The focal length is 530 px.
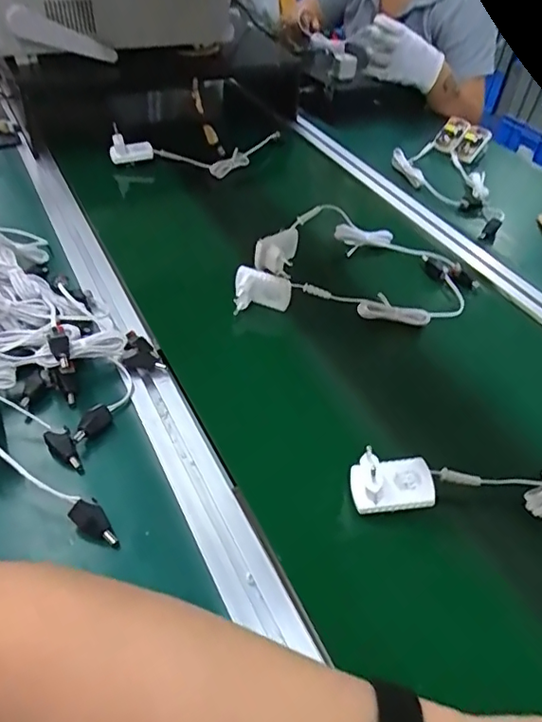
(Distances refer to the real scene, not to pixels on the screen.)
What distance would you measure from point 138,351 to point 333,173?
80.1 cm

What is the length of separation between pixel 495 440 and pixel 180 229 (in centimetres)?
68.3

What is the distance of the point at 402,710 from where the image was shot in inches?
9.35

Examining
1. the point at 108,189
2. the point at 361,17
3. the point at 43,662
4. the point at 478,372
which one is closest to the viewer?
the point at 43,662

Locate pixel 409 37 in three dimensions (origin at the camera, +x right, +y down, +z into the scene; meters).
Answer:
(0.252, -0.588, 0.961)

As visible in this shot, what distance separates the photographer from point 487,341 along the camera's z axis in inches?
23.63

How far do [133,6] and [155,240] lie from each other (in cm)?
37.6

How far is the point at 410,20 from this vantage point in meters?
1.124

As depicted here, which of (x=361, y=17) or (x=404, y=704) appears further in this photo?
(x=361, y=17)

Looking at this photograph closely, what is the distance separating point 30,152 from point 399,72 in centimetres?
66.2

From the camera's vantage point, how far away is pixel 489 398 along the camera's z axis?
613 mm

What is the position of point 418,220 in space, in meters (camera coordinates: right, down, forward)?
(0.213, -0.204, 0.766)

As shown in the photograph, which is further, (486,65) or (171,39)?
(486,65)

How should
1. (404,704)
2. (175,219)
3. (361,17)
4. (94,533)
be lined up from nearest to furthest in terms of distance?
(404,704) < (94,533) < (175,219) < (361,17)

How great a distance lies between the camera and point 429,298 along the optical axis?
2.068 ft

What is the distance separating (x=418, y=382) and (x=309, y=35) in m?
0.858

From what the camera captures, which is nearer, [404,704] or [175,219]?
[404,704]

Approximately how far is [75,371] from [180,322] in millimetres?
822

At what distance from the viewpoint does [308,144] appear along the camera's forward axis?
3.336 feet

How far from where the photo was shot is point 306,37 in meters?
1.087

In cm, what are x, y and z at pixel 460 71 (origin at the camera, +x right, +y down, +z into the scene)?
(39.7, -60.4, 110.4)

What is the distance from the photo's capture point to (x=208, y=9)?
0.850 m

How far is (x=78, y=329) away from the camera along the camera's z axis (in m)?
0.485
